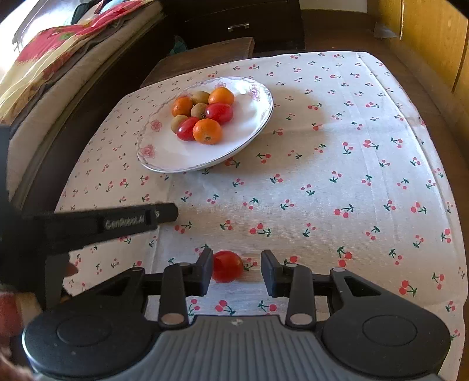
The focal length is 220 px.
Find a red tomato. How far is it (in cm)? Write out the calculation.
Location: (228, 268)
Endpoints: (226, 282), (229, 251)
Span in pixels = √((229 - 226)² + (282 - 251)²) = 31 px
Real span ≈ 2.2 cm
Distance from the camera = focal length × real span / span in pixels = 220 × 2.2 / 31 = 15.6 cm
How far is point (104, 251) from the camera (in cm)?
23.4
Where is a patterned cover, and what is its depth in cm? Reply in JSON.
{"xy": [342, 180], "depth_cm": 19.7}
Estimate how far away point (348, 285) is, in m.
0.077
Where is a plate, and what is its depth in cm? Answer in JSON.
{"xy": [161, 151], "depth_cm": 27.3}
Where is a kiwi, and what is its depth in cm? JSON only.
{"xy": [178, 119], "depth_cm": 27.1}
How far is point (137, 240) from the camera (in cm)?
23.0
